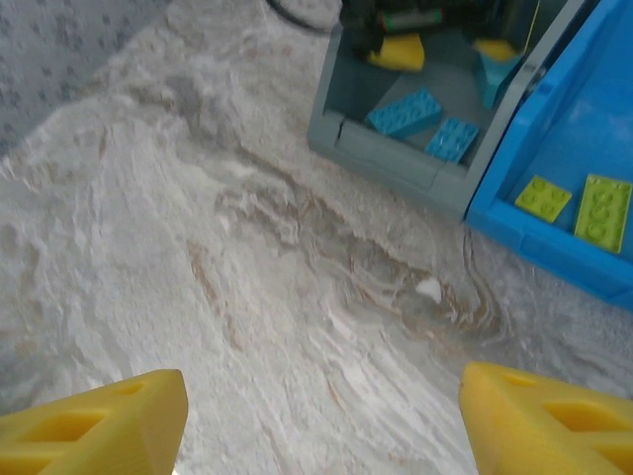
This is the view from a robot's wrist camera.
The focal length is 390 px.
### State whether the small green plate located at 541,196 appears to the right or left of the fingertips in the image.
right

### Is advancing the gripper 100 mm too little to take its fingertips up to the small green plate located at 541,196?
yes

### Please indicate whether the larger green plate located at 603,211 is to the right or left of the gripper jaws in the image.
right

